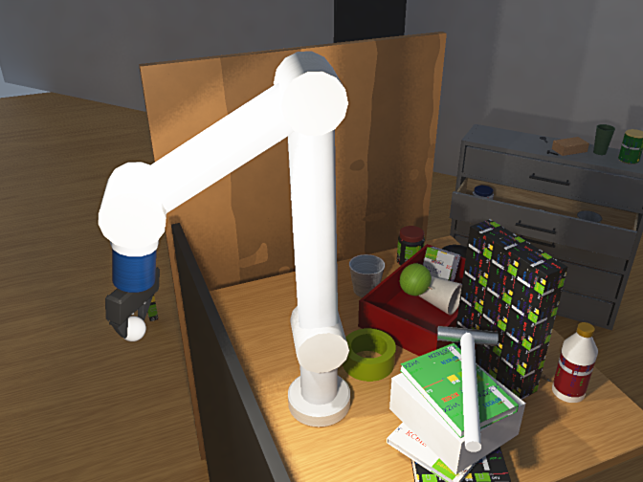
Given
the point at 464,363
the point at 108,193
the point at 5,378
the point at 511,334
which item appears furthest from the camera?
the point at 5,378

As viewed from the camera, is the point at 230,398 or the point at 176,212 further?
the point at 176,212

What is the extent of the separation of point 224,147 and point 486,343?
61.9cm

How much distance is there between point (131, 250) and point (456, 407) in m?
0.586

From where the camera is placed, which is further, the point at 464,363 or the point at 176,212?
the point at 176,212

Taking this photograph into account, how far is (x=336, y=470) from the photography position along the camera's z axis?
3.694 feet

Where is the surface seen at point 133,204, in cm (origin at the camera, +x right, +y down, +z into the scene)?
(-26.6, -5.2, 90.3)

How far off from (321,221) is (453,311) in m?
0.620

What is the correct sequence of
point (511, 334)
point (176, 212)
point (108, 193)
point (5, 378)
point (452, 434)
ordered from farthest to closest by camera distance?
point (5, 378) > point (176, 212) > point (511, 334) > point (452, 434) > point (108, 193)

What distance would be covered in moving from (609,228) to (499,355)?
48.18 inches

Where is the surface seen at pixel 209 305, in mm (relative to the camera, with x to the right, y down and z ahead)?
(-212, 122, 1202)

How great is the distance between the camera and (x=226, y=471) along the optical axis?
4.702ft

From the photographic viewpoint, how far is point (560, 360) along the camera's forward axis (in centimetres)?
124.2

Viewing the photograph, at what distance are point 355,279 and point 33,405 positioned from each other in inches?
56.10

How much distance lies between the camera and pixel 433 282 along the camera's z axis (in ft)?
4.860

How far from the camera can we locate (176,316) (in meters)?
2.704

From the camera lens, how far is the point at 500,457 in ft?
3.638

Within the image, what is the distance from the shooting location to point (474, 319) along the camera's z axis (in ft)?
4.301

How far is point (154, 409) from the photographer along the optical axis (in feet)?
7.413

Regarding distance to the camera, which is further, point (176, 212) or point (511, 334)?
point (176, 212)

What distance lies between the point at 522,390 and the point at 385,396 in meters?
0.271

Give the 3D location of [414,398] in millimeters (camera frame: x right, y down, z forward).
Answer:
(162, 274, 1104)

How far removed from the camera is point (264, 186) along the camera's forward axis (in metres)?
1.653
